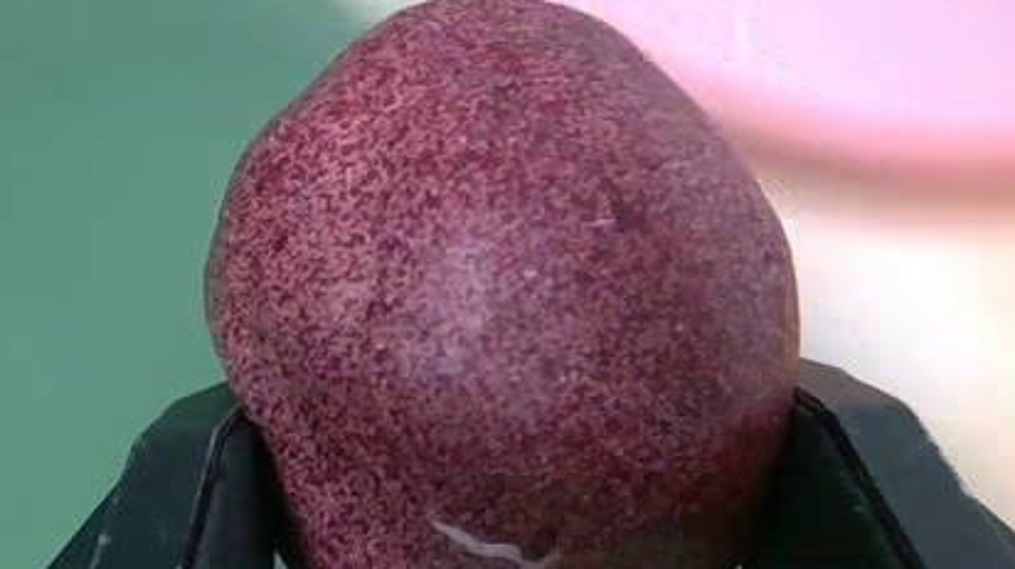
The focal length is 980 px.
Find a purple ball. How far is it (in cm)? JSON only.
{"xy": [501, 274], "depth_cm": 7.1}
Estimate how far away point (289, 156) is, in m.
0.082
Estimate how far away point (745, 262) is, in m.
0.076
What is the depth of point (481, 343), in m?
0.070
